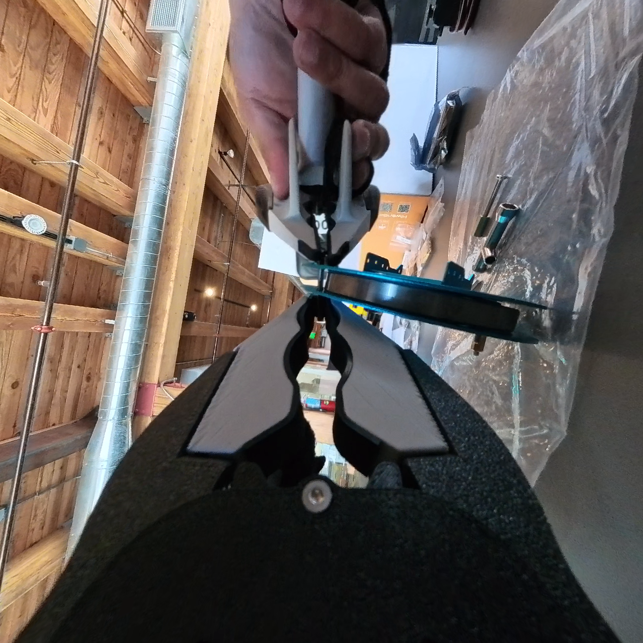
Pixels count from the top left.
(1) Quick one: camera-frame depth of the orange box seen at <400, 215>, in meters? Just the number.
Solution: 0.40
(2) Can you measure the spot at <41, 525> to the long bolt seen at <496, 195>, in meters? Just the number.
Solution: 4.13
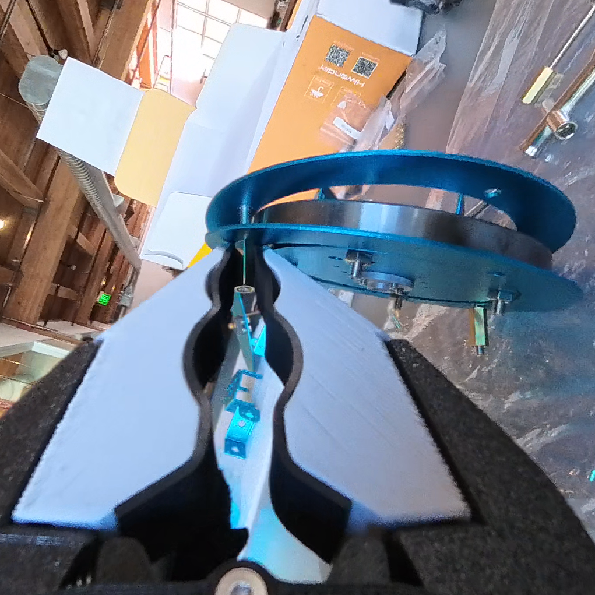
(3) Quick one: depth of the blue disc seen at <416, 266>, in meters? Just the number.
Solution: 0.13
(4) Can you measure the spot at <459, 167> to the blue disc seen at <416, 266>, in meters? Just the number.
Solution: 0.03
